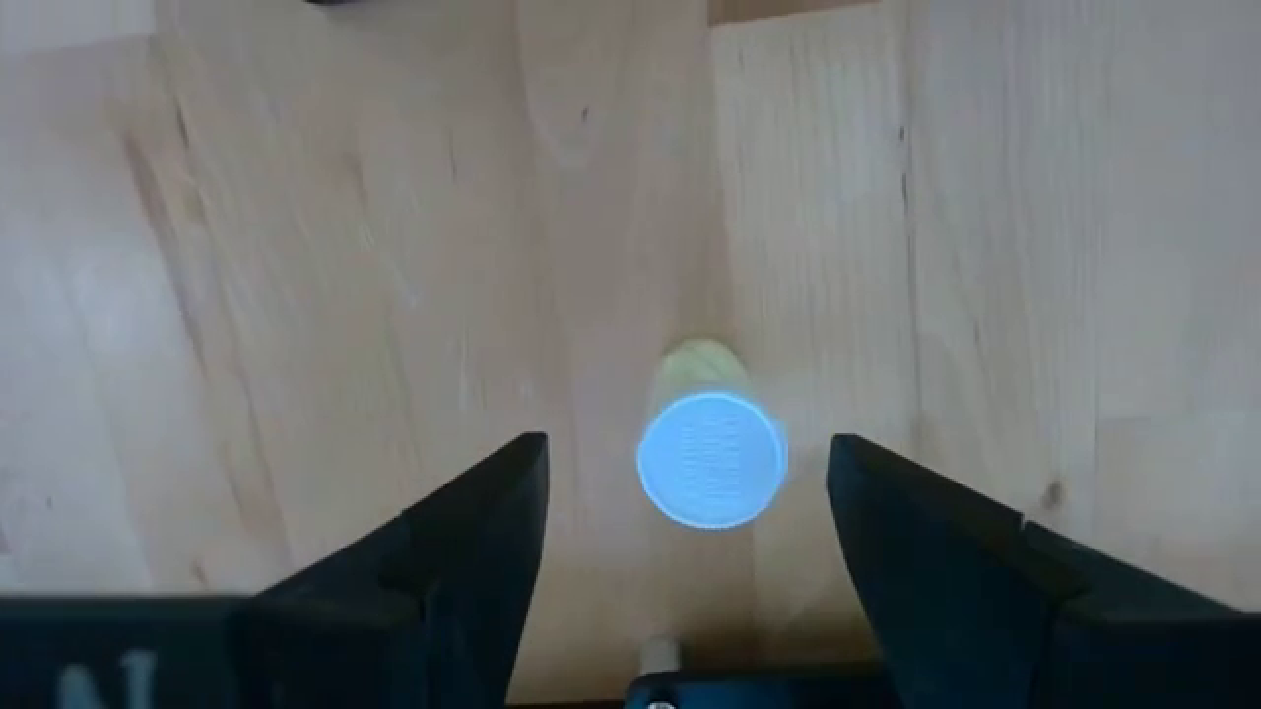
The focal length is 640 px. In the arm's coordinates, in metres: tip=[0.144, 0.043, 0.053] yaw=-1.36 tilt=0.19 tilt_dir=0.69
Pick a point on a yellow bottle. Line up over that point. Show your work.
Yellow bottle: pixel (712, 453)
Going straight down, the gripper lands at: (690, 445)
Gap right in the image: about 0.004 m
Gap up in the image: about -0.001 m
Image right, in the arm's axes = (cos(yaw), sin(yaw)) = (cos(-1.36), sin(-1.36)) = (0.209, -0.978)
Image up, in the arm's axes = (-sin(yaw), cos(yaw)) = (0.978, 0.209)
Move = gap right * image right + gap up * image up = 0.004 * (0.209, -0.978) + (-0.001) * (0.978, 0.209) = (0.000, -0.004) m
Target = tip + move = (0.144, 0.043) + (0.000, -0.004) = (0.144, 0.039) m
Length of the move = sqrt(0.000^2 + (-0.004)^2) = 0.004 m
Lined up to begin with (within 0.02 m)? 0.004 < 0.02, so yes
